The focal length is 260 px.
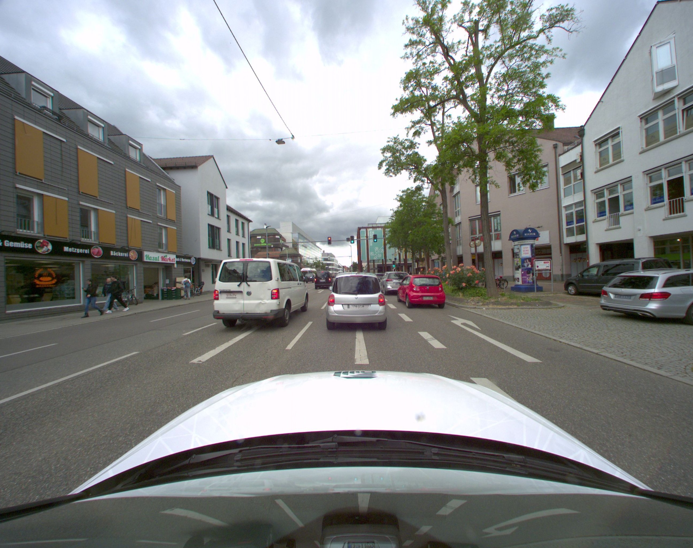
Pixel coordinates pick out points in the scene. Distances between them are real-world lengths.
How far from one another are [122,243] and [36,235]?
4.24 metres

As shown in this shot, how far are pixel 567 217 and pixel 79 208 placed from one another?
33753mm

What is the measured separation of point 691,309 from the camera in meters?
6.96

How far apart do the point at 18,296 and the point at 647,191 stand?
110 feet

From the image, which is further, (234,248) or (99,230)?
(234,248)

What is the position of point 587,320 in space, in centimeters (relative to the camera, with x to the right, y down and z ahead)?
(697, 142, 766)

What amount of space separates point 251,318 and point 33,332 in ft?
27.2

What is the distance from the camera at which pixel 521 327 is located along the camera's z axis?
708cm

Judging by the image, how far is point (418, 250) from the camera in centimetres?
2636

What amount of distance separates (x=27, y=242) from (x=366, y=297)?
14.6 meters

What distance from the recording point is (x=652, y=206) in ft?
49.6

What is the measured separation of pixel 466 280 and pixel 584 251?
1795cm

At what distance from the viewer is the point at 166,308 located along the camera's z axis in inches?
568

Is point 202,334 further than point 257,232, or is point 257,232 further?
point 257,232

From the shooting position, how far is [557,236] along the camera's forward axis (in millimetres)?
23164

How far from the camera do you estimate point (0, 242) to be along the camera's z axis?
394 inches

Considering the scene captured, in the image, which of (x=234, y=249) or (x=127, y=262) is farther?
(x=234, y=249)

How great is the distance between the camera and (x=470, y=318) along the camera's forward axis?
8661mm

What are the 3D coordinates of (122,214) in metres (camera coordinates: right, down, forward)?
(-13.72, -3.38, 15.51)

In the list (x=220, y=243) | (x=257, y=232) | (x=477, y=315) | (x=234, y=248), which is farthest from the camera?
(x=257, y=232)

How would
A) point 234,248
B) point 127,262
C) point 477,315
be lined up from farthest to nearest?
point 234,248, point 127,262, point 477,315

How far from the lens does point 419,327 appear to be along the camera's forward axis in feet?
23.8

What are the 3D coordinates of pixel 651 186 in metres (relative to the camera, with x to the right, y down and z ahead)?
(17.82, -5.06, 15.39)
